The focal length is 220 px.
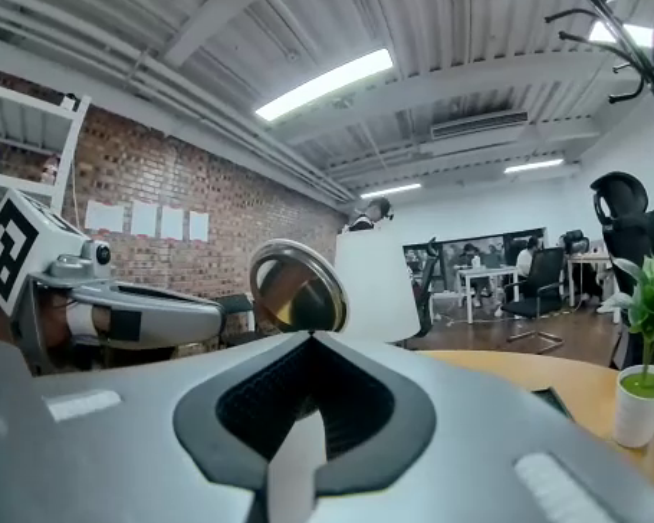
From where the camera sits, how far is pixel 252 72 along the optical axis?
1600mm

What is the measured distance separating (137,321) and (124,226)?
201.0 centimetres

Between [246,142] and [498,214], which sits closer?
[246,142]

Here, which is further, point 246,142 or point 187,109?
point 246,142

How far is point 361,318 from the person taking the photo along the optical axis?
1.101 ft

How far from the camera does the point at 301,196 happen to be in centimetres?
376.4

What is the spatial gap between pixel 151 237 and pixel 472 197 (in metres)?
5.167

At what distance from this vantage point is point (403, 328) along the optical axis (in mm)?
329

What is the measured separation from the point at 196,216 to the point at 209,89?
1405mm

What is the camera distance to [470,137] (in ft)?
7.907

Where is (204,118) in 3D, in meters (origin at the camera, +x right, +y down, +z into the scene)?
(-1.260, -1.431, 1.736)

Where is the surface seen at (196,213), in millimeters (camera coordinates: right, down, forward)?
(-1358, -469, 1998)

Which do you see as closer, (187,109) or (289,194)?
(187,109)

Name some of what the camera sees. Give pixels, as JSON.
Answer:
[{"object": "tea bag", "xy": [293, 486]}]

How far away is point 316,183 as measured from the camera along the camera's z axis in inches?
149.83

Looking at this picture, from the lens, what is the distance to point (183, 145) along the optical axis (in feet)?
5.873

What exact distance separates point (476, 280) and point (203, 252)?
13.878 ft

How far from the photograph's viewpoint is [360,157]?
11.876ft
